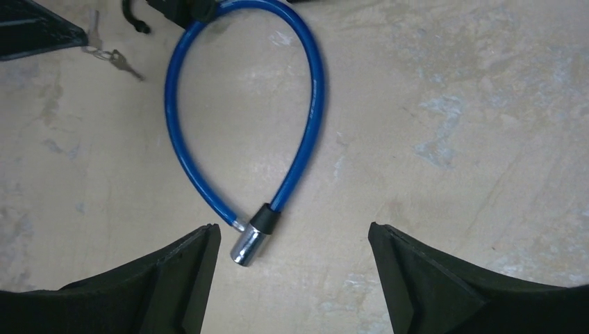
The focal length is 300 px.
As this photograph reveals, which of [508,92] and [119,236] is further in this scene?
[119,236]

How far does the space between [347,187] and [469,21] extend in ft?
0.541

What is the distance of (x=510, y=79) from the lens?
0.749 feet

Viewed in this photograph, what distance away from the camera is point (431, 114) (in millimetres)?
247

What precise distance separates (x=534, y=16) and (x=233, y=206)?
299mm

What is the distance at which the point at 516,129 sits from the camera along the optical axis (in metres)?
0.228

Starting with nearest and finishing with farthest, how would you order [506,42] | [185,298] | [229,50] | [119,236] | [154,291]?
[154,291] < [185,298] < [506,42] < [229,50] < [119,236]

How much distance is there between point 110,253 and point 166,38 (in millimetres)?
264

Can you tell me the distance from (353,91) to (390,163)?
0.235 feet

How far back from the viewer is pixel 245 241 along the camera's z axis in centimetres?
27.8

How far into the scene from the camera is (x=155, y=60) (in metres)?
0.336

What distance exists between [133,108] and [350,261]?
0.296m

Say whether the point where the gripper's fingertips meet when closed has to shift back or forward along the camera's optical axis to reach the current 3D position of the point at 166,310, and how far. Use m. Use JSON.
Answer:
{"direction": "back", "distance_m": 0.058}

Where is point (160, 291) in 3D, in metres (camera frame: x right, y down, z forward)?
(-0.039, 0.034, 0.084)

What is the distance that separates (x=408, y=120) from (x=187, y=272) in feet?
0.694

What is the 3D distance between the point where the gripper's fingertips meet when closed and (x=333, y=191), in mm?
134

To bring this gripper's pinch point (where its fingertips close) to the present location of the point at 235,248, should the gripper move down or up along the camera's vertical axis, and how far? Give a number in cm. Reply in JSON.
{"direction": "down", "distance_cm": 3.7}

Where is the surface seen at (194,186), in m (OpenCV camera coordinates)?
(-0.107, 0.017, 0.307)

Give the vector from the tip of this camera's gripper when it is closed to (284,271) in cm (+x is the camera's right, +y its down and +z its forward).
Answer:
(-1.2, 6.2, 14.6)

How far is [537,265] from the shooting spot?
0.225m

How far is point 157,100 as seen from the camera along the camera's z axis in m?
0.337

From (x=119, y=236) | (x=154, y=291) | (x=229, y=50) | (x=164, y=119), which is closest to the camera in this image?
(x=154, y=291)

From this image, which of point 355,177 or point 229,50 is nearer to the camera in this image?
point 355,177

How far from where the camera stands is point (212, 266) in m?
0.134

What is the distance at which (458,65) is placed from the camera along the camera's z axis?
240 mm

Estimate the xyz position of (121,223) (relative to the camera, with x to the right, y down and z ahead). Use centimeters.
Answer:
(-21.4, 6.3, 35.9)
